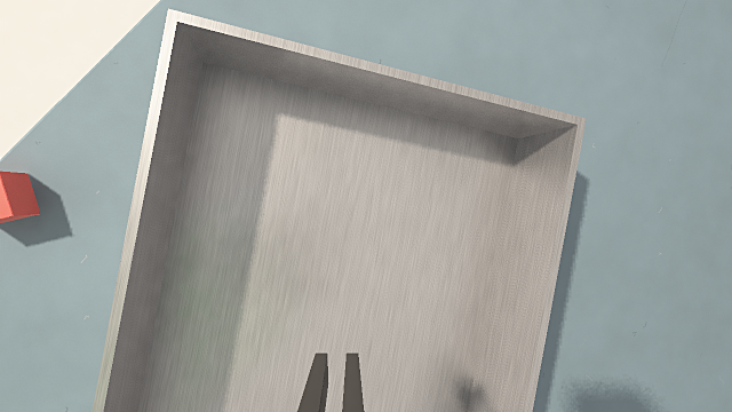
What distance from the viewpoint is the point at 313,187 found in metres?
0.271

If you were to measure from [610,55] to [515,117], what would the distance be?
13.8 centimetres

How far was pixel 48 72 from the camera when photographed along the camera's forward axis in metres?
0.986

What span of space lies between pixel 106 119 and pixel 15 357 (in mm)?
154

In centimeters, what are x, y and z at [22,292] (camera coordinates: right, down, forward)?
(-20.8, 5.2, 24.2)

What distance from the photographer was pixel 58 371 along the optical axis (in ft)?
0.810

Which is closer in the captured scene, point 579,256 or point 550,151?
point 550,151

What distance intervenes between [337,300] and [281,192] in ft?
0.273

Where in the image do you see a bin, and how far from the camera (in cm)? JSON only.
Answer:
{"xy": [333, 234], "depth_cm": 27.5}

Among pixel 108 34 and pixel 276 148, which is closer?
pixel 276 148

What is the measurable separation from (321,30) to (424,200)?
137 millimetres

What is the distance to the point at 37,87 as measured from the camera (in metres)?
0.982

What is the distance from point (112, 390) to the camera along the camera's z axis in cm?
20.0

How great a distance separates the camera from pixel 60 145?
0.798 ft

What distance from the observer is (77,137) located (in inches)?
9.64

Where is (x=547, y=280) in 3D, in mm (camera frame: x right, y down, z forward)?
(109, 45, 240)

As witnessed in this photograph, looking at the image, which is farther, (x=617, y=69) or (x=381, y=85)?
(x=617, y=69)

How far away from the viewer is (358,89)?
0.251 m
